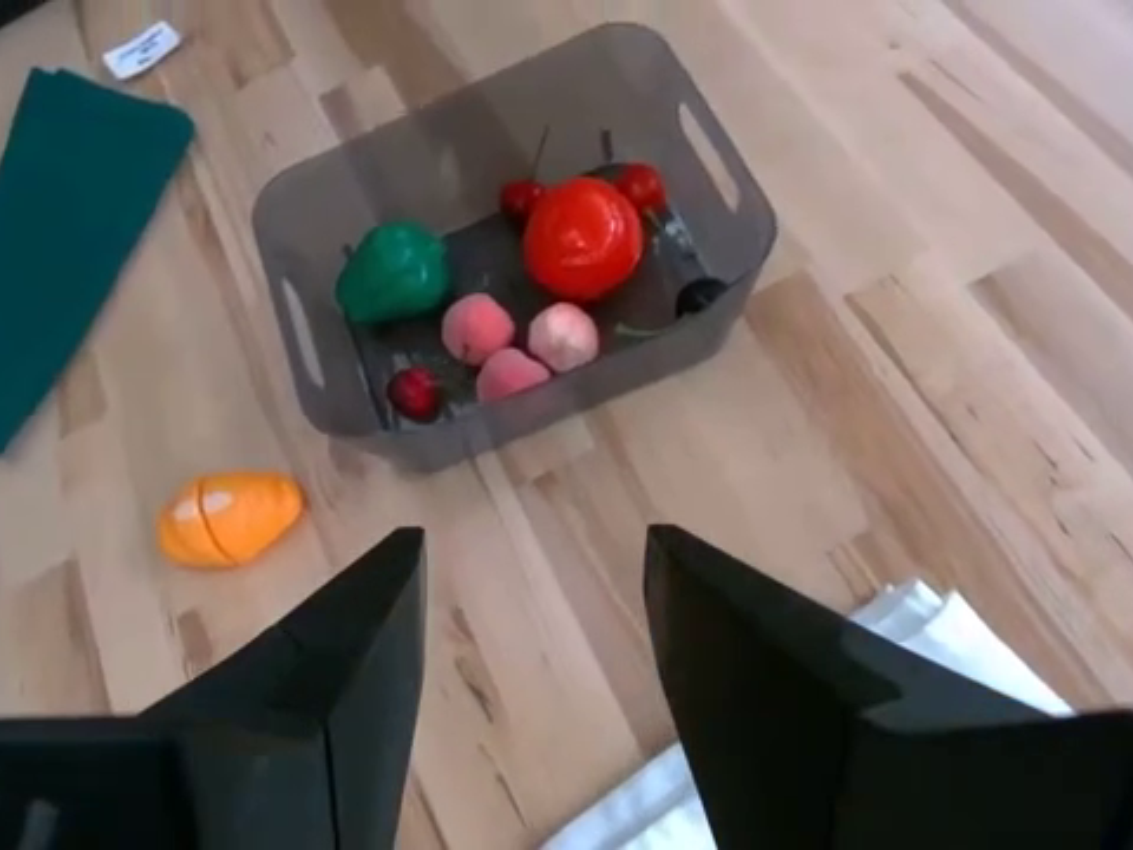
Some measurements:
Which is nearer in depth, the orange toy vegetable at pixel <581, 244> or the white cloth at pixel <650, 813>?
The white cloth
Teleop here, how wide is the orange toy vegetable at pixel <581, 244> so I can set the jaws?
0.053 m
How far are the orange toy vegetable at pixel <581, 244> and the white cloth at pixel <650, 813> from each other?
0.237 m
